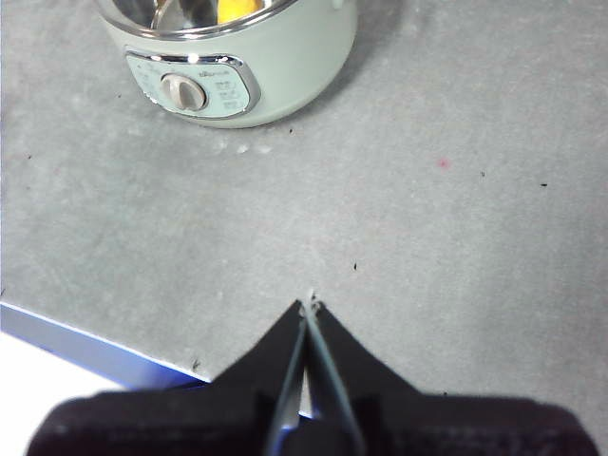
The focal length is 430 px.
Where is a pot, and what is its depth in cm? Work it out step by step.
Position in the image: (276, 71)
Edges: (127, 64), (343, 64)
Span in pixels = 343 - 127 = 216 px
Actual span: about 20.2 cm
Distance from the camera = focal length * actual span / span in pixels = 430 * 20.2 / 216 = 40.2 cm
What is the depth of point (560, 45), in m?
0.445
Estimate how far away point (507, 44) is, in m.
0.455
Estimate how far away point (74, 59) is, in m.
0.536
